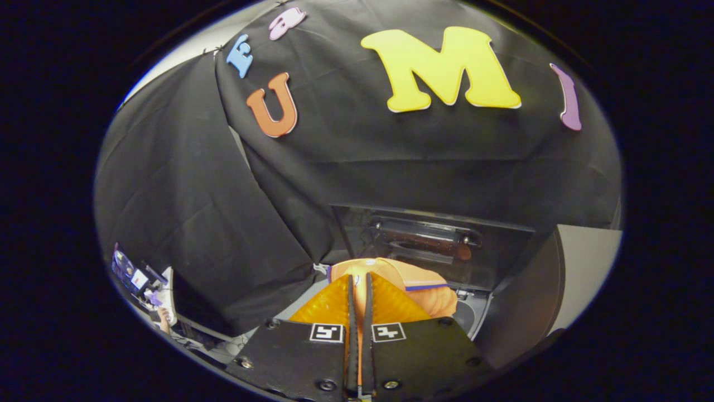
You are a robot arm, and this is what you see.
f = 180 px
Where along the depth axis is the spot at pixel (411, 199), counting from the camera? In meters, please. The camera is 0.639 meters from the spot at pixel (411, 199).
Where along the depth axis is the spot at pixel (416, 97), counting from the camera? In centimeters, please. Close to 37.8 centimeters.
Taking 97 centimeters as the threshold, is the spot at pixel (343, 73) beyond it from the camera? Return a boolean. false
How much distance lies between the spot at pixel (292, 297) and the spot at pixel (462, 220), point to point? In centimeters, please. Approximately 143.4 centimeters.
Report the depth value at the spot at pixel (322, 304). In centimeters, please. The spot at pixel (322, 304) sits about 9.0 centimeters away.
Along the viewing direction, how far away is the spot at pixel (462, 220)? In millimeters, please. I'd estimate 234 millimeters.
